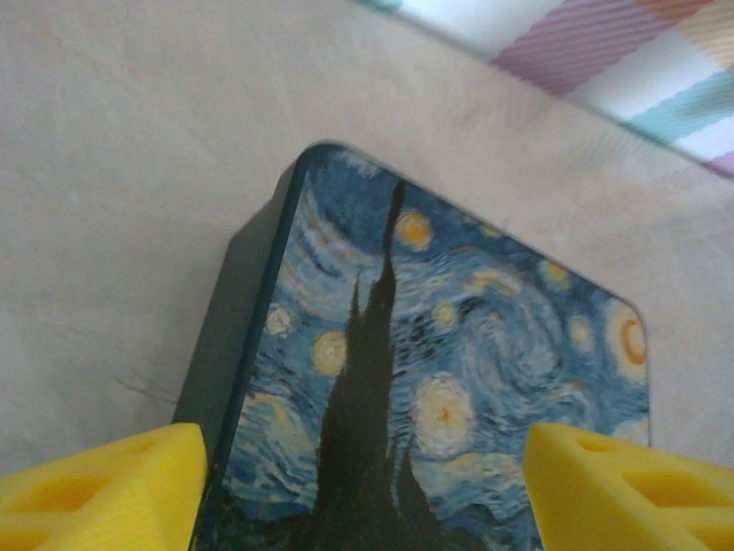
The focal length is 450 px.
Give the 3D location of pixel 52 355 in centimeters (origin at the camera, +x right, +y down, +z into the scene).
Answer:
(-10.1, 2.6, 14.6)

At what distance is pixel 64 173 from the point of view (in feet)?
0.525

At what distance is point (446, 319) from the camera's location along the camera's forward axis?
0.138 meters

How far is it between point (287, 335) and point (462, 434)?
6.2cm

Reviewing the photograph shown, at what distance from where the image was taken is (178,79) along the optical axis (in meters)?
0.191

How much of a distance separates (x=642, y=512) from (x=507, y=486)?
0.084 m

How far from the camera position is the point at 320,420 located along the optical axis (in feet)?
0.361

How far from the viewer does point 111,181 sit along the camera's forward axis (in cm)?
16.8

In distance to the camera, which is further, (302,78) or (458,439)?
(302,78)

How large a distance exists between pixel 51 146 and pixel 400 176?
12.6 centimetres

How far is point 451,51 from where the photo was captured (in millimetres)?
297

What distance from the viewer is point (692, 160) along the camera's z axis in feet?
1.587

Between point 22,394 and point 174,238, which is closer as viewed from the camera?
point 22,394

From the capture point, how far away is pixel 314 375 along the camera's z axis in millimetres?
112

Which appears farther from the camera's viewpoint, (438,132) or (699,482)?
(438,132)

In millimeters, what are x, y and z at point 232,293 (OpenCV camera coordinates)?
(-40, 5, 142)

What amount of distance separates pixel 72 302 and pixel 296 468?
10.3cm
